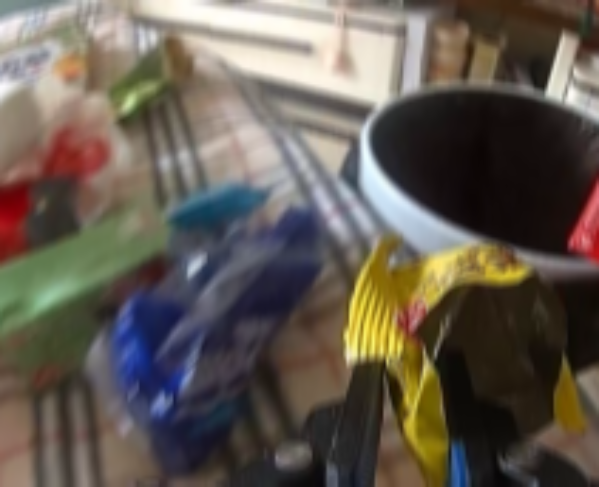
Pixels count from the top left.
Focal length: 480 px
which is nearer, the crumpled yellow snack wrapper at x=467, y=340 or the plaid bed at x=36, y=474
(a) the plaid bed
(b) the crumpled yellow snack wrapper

b

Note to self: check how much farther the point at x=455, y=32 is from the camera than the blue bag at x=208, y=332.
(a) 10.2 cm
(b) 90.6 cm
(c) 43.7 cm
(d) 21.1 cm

b

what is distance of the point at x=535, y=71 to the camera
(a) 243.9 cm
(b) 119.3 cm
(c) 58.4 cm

b

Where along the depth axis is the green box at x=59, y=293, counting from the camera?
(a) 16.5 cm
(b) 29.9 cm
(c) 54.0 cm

a

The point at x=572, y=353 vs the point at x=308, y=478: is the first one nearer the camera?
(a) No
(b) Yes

a

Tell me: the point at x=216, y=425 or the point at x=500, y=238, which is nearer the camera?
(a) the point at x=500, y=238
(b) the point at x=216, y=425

b

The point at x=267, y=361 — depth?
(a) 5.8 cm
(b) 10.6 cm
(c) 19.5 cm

c

